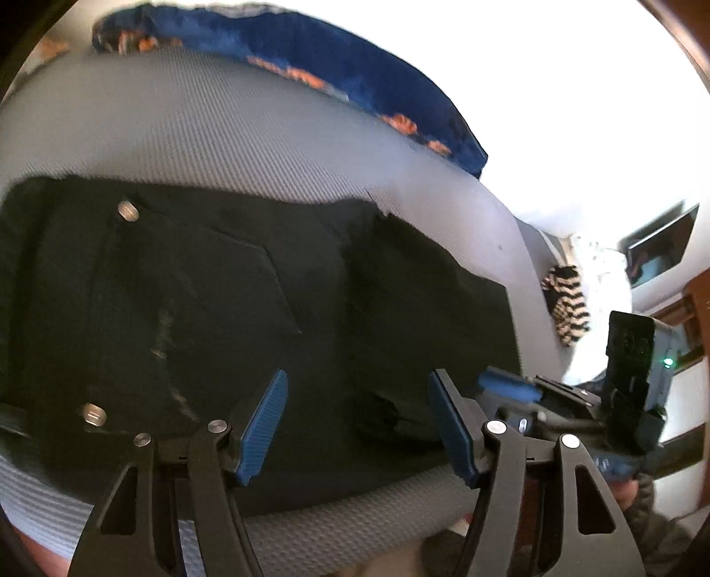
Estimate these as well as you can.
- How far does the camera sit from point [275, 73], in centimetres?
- 29.5 centimetres from the camera.
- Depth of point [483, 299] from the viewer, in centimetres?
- It's 34.5 centimetres away.
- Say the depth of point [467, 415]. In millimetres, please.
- 80 millimetres.
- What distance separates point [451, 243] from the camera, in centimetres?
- Estimated at 36.0 centimetres.
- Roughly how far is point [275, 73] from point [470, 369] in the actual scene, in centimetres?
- 48.7 centimetres or so.
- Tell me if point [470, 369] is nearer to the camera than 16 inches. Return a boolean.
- True
